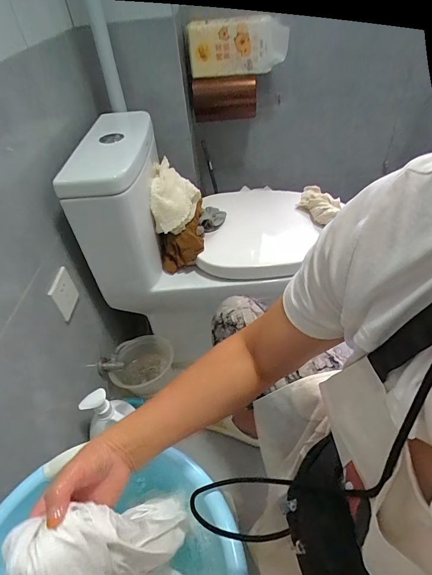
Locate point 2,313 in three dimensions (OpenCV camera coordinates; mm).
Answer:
(-518, 63, 819)

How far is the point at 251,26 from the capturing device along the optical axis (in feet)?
3.244

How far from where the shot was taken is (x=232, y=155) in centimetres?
131.8

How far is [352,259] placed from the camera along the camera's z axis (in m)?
0.255

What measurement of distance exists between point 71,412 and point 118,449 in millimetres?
479

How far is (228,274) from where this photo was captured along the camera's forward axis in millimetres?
822

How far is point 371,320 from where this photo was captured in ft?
0.829

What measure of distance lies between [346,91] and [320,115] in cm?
12.5

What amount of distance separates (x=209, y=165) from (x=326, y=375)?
3.352 ft

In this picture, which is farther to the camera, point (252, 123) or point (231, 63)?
point (252, 123)

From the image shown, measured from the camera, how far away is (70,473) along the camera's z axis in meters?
0.334

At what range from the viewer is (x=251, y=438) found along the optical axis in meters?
0.899

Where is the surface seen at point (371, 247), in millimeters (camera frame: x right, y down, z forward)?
(112, -29, 243)

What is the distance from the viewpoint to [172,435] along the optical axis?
402mm

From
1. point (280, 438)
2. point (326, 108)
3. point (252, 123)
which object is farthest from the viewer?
point (326, 108)

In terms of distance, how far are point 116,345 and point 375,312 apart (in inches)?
31.88

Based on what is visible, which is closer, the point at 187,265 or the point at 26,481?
the point at 26,481

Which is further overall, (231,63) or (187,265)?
(231,63)

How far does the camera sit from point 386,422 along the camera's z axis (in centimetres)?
25.5

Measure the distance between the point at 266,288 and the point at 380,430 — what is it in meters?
0.650

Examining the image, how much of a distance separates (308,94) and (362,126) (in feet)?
1.134

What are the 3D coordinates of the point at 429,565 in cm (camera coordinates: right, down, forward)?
(13.1, 17.2, 20.8)

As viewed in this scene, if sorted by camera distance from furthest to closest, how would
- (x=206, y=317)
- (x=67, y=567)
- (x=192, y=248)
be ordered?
1. (x=206, y=317)
2. (x=192, y=248)
3. (x=67, y=567)
